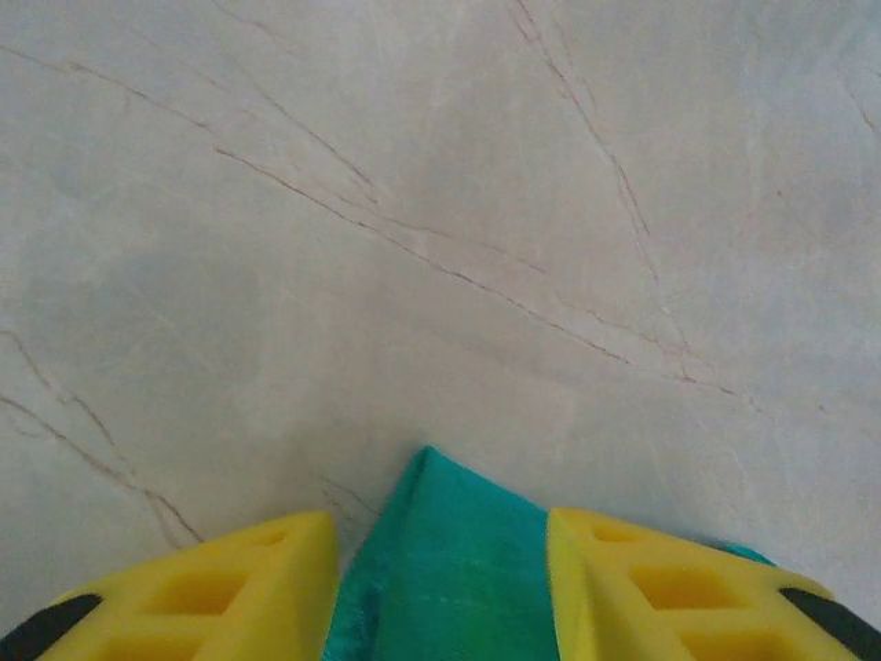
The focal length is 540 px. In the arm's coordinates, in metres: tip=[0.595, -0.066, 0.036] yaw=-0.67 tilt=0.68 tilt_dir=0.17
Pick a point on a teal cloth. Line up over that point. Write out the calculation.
Teal cloth: pixel (445, 584)
Where the gripper would land: (426, 530)
Gap right in the image ≈ 0.003 m
Gap up in the image ≈ -0.009 m
Image right, in the arm's axes = (cos(yaw), sin(yaw)) = (cos(-0.67), sin(-0.67)) = (0.784, -0.621)
Image up, in the arm's axes = (-sin(yaw), cos(yaw)) = (0.621, 0.784)
Move = gap right * image right + gap up * image up = 0.003 * (0.784, -0.621) + (-0.009) * (0.621, 0.784) = (-0.003, -0.009) m
Target = tip + move = (0.595, -0.066) + (-0.003, -0.009) = (0.592, -0.075) m
Length of the move = sqrt((-0.003)^2 + (-0.009)^2) = 0.009 m
Already lined up (within 0.02 m)? 0.009 < 0.02, so yes
